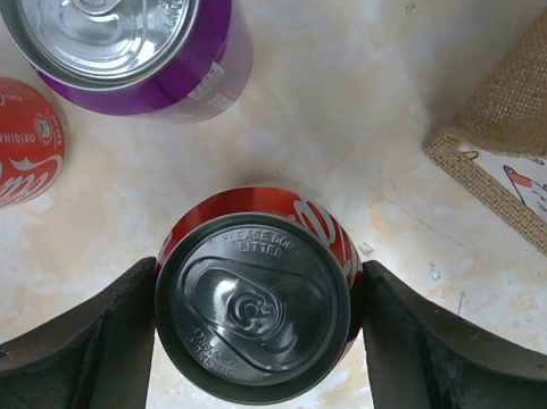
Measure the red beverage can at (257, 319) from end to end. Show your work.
Physical span ≈ 6.1 cm
Edges: (256, 403), (261, 187)
Span in the image = √((261 - 256)² + (403 - 187)²) = 216 px
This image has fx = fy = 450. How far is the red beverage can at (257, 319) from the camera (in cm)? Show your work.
Depth = focal length · physical span / span in the image = 450 · 6.1 / 216 = 12.7 cm
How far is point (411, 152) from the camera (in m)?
0.23
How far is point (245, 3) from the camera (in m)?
0.22
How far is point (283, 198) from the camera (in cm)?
12.6
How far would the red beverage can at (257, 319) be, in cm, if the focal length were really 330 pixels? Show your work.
Depth = focal length · physical span / span in the image = 330 · 6.1 / 216 = 9.3 cm
